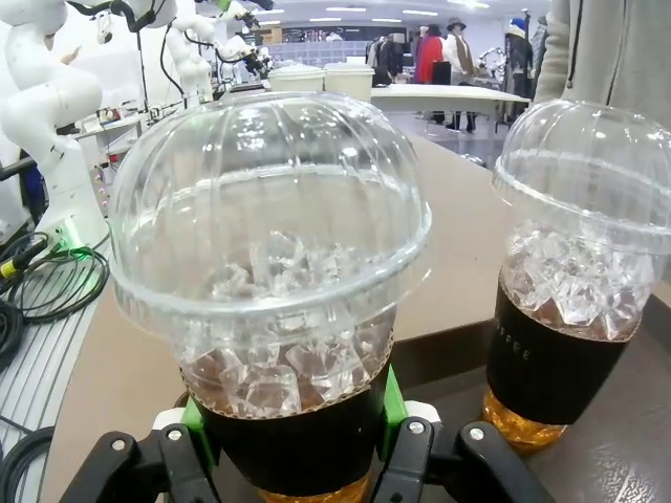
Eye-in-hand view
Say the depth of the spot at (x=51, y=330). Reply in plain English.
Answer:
It's 505 mm away.
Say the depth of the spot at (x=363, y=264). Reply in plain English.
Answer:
It's 88 mm away.
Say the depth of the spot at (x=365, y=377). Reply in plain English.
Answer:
It's 102 mm away.
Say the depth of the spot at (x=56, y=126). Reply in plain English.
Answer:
It's 606 mm away.
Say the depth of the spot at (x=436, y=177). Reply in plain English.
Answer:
It's 598 mm away.
